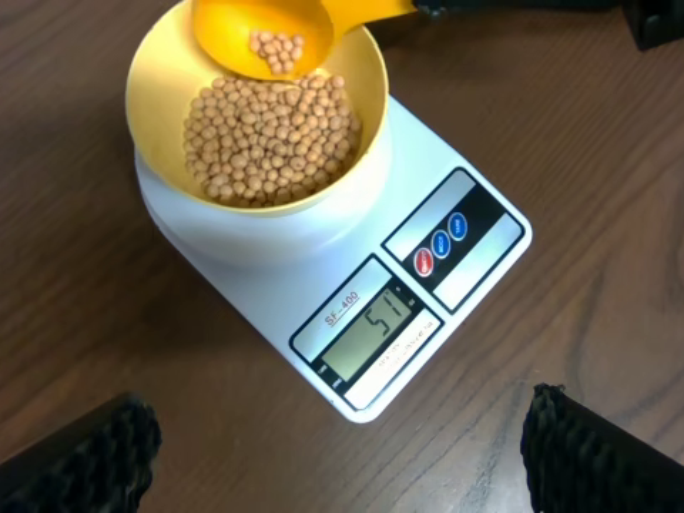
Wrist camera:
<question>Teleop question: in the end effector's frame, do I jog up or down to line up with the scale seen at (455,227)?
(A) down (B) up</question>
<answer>A</answer>
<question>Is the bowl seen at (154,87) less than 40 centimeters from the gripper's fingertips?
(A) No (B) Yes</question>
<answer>B</answer>
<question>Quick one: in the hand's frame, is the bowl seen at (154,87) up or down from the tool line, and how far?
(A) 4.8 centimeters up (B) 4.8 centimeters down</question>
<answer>A</answer>
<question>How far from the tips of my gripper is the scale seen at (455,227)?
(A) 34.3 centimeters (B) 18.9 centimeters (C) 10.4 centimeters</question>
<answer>B</answer>
